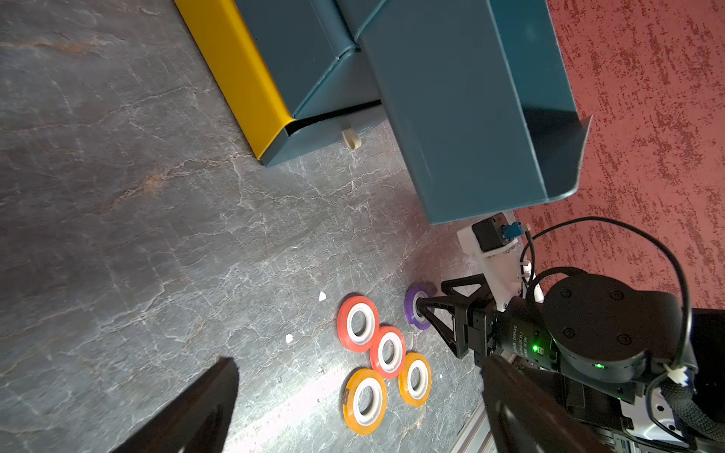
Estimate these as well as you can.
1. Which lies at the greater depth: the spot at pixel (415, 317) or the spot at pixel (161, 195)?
The spot at pixel (415, 317)
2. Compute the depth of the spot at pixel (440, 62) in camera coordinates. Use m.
Roughly 0.111 meters
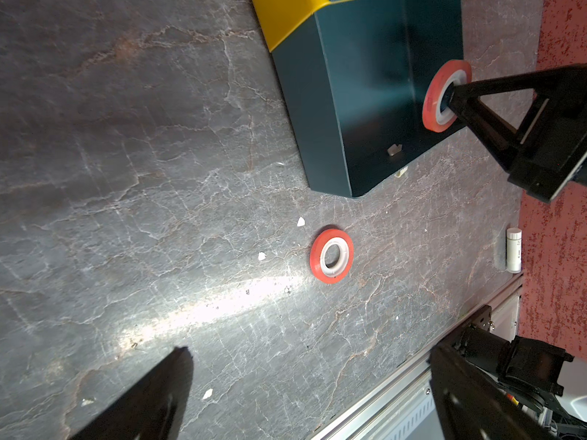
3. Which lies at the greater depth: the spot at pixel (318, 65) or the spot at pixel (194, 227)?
The spot at pixel (194, 227)
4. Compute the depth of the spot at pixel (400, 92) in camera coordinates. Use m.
Roughly 0.281 meters
